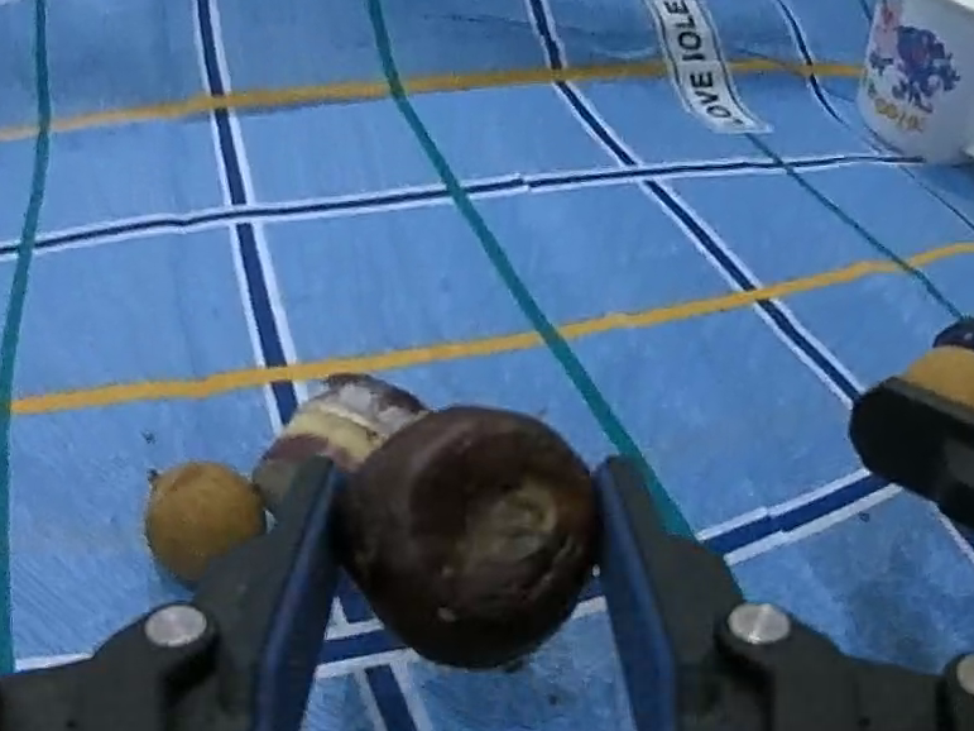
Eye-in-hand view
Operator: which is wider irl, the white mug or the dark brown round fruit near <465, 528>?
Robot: The white mug.
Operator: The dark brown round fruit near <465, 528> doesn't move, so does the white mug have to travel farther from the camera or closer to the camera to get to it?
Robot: Closer.
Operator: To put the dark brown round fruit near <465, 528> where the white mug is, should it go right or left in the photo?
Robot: Right.
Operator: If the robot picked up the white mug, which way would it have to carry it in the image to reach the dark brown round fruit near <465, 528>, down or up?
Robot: Down.
